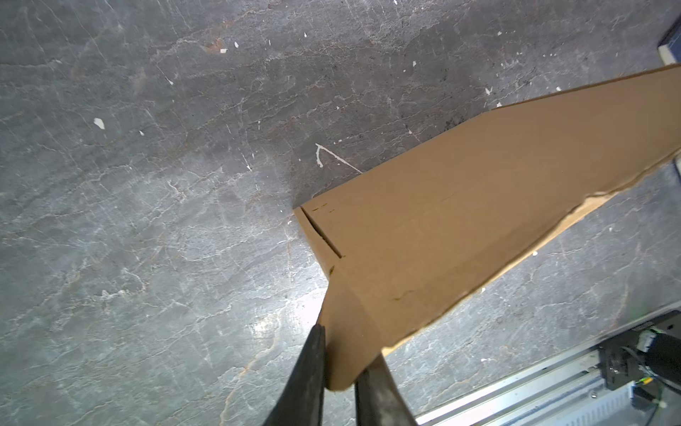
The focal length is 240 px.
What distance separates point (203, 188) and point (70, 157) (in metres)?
0.112

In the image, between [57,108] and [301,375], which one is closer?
[301,375]

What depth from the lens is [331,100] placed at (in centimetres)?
26.9

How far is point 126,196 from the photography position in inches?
8.91

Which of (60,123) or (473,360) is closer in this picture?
(60,123)

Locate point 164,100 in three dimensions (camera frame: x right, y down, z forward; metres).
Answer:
(-0.171, -0.092, 0.231)

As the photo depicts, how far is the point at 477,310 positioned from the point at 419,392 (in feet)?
0.413

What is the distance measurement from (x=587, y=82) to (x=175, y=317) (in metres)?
0.624

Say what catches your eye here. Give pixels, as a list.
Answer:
- box (441, 229)

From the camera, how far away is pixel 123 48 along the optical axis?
8.76 inches

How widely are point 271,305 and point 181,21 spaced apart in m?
0.283

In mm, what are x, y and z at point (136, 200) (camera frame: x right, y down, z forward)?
(-195, -2, 228)

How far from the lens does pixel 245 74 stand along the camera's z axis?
24.7cm

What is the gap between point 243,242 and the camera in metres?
0.251

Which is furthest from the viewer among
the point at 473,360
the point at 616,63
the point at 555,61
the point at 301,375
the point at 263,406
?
the point at 616,63

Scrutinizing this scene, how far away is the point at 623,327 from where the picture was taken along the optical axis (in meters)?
0.396

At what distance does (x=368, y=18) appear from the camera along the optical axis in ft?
0.908

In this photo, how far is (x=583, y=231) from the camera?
0.368 meters
